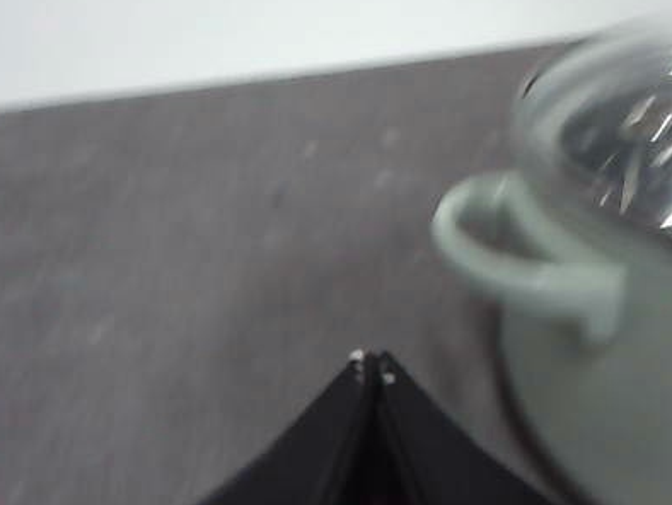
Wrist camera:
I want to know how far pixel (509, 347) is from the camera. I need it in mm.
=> Approximately 308 mm.
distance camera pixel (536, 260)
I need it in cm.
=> It's about 24.4 cm away.
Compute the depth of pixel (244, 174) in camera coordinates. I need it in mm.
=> Estimated at 578 mm.
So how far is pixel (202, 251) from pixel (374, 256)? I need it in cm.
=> Estimated: 11.0 cm.
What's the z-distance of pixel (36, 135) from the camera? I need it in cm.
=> Its depth is about 68.7 cm.
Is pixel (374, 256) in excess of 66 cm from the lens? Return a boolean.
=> False
